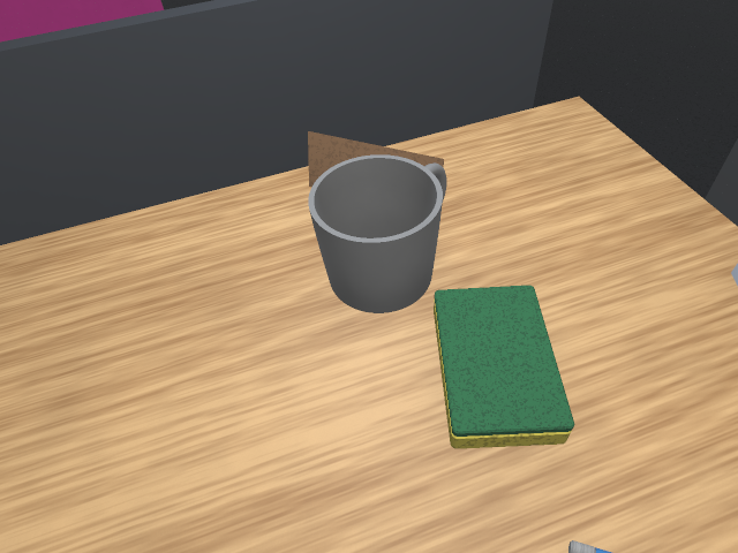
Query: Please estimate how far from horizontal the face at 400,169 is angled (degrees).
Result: 88
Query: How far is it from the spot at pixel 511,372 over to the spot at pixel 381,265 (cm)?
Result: 11
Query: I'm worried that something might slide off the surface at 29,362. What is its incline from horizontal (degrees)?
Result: 0
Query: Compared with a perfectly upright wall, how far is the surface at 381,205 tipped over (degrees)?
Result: 4
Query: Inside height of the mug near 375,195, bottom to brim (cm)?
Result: 8
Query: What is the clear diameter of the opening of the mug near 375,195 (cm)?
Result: 8
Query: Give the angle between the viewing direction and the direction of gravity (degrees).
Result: 41
